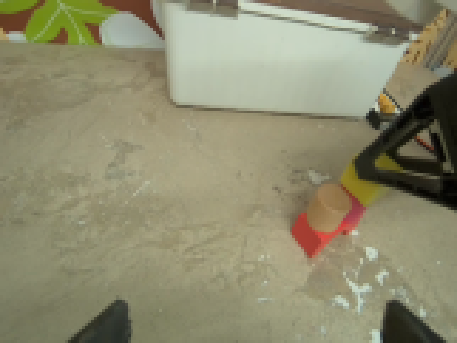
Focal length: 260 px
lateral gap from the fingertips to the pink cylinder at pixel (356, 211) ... 3.6 inches to the right
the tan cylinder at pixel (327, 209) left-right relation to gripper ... right
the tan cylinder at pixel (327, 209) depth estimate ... 8.0 inches
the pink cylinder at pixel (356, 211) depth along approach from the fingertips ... 4.9 inches
